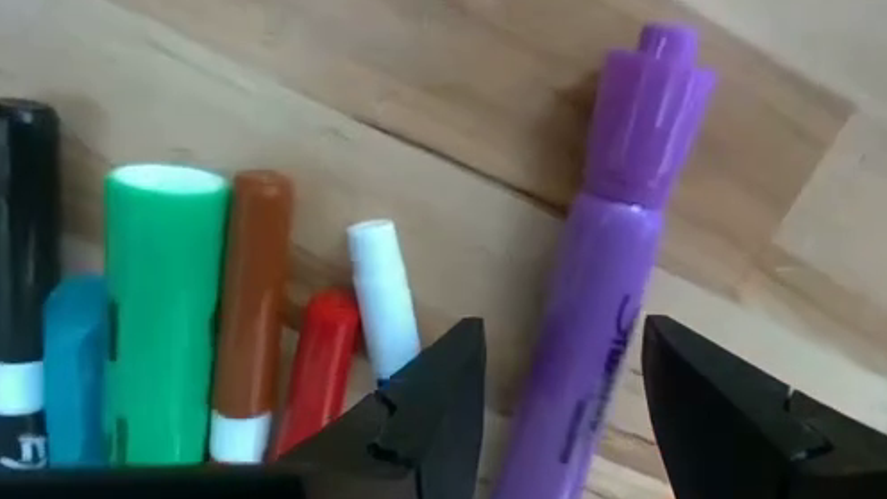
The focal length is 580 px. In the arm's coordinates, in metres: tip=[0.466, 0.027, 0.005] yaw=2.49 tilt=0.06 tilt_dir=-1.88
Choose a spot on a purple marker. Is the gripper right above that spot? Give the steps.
Purple marker: at (594, 304)
Spot straight below the gripper: (572, 339)
Error right in the picture ≈ 0.003 m
Error up in the picture ≈ 0.009 m
Picture right, in the arm's axes = (cos(yaw), sin(yaw)) = (cos(2.49), sin(2.49)) = (-0.795, 0.606)
Picture up, in the arm's axes = (-sin(yaw), cos(yaw)) = (-0.606, -0.795)
Move = error right × picture right + error up × picture up = 0.003 × (-0.795, 0.606) + 0.009 × (-0.606, -0.795) = (-0.008, -0.005) m
Goal = tip + move = (0.466, 0.027) + (-0.008, -0.005) = (0.458, 0.022) m
Length of the move = √((-0.008)² + (-0.005)²) = 0.009 m
Lined up (within 0.02 m)? 0.009 < 0.02, so yes
